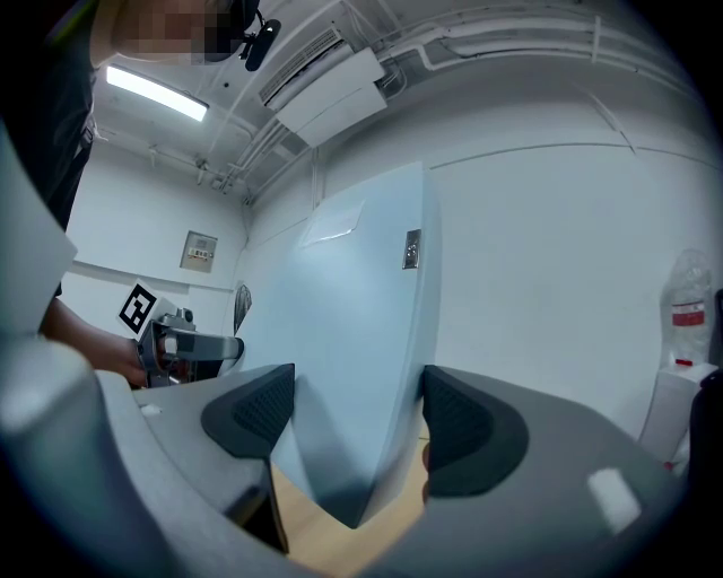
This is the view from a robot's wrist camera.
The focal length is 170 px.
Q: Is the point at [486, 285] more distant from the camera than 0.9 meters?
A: No
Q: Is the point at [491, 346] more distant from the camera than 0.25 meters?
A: Yes
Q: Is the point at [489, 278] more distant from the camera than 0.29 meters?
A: Yes
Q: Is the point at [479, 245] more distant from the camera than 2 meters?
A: No
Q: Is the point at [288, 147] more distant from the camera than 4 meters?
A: No
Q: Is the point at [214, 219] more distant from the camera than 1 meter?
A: Yes
